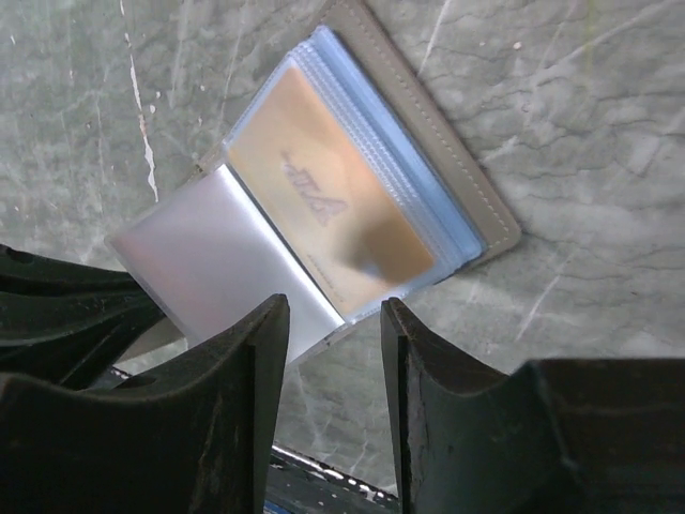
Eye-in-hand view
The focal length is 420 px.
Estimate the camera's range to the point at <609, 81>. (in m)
0.120
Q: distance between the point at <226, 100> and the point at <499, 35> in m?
0.113
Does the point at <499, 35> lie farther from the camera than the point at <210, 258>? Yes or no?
no
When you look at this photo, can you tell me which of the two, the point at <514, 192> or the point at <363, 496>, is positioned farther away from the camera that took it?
point at <363, 496>
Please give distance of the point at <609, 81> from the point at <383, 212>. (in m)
0.079
